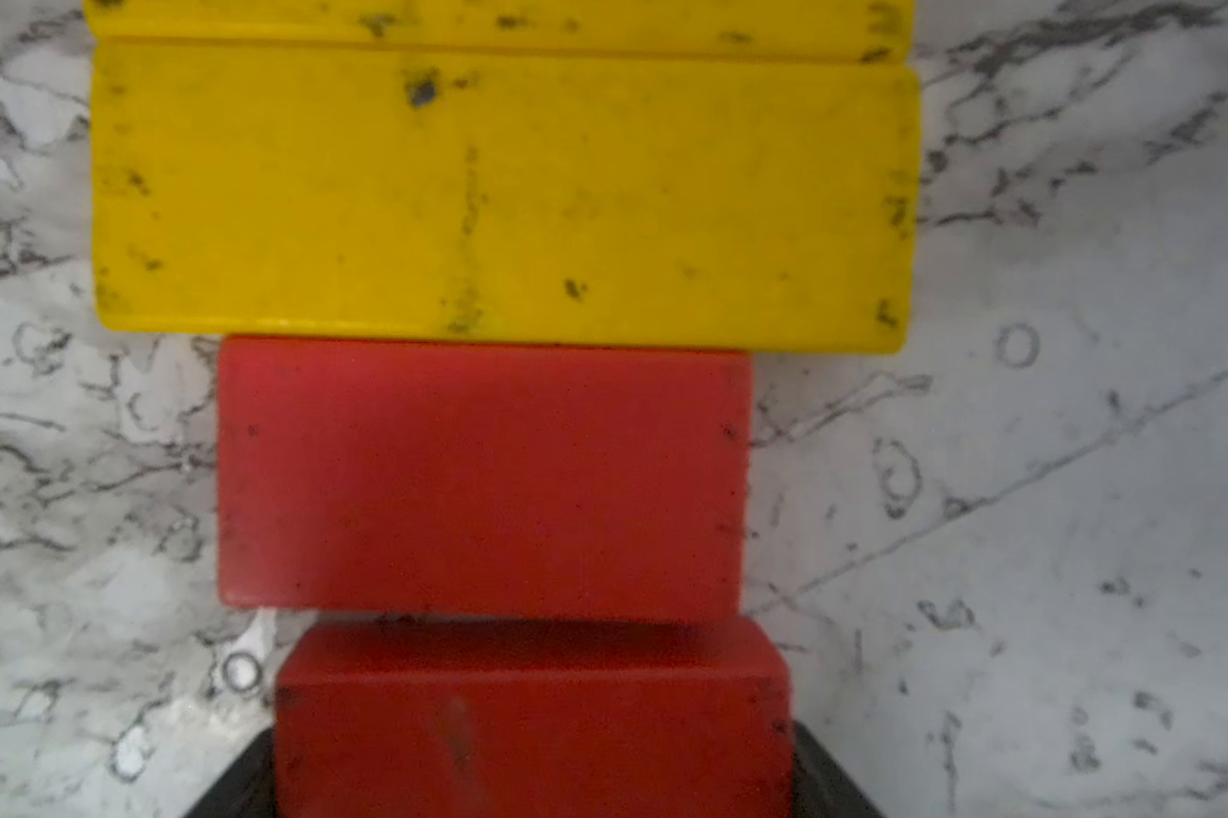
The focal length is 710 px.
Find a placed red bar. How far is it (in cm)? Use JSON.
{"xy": [509, 769], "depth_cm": 7.8}
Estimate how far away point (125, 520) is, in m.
0.097
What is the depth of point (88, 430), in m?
0.096
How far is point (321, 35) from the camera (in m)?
0.077
